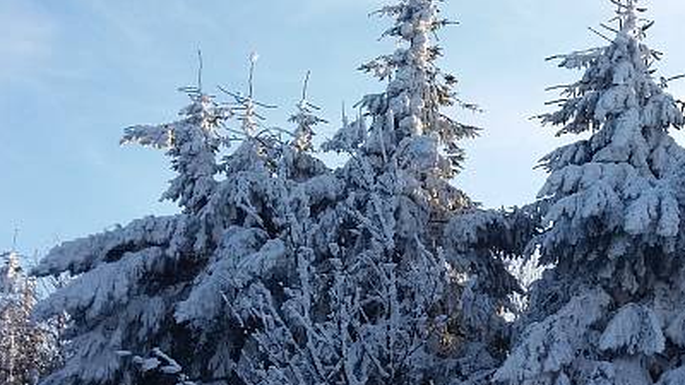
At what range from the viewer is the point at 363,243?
13934 millimetres

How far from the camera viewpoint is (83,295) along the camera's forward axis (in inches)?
590

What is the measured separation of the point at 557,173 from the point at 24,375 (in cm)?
1418

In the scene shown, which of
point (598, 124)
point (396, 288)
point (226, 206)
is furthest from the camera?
point (226, 206)

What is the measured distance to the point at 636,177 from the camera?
38.7 ft

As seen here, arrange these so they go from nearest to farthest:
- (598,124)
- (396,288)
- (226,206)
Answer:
(396,288) → (598,124) → (226,206)

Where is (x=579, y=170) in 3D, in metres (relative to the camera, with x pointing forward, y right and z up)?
(12.29, 3.44, 0.33)

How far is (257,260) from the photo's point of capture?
515 inches

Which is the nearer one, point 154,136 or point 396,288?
point 396,288

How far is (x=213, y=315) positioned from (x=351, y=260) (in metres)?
3.53

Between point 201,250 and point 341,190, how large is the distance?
9.68ft

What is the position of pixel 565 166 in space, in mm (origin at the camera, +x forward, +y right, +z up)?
(12787, 3370, 391)

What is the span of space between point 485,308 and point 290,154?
423 centimetres

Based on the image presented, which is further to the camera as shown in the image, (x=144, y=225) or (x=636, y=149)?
(x=144, y=225)

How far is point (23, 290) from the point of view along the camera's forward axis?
1127 inches

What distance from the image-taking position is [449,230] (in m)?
14.4

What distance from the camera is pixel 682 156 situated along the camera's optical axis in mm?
12166

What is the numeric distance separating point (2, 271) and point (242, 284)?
22.3 metres

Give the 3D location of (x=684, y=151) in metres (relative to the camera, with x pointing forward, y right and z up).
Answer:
(13.08, 5.33, 0.65)

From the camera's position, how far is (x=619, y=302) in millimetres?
12155

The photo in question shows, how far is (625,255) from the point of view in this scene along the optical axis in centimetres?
1179

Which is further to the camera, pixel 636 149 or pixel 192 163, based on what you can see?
pixel 192 163

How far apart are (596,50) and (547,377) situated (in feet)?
18.5
